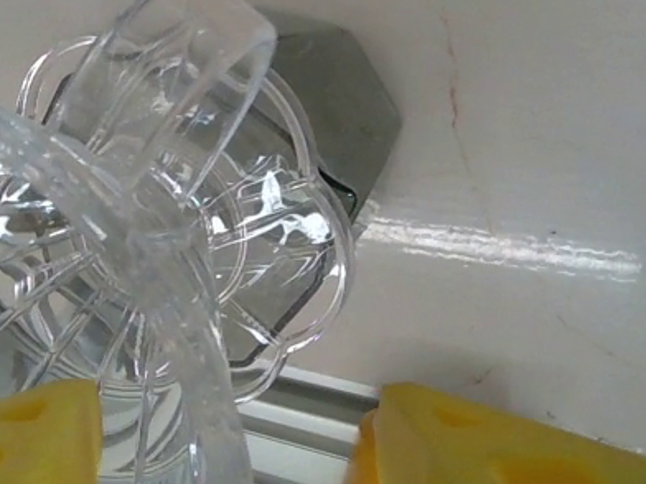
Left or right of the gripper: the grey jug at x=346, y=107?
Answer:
Easy: right.
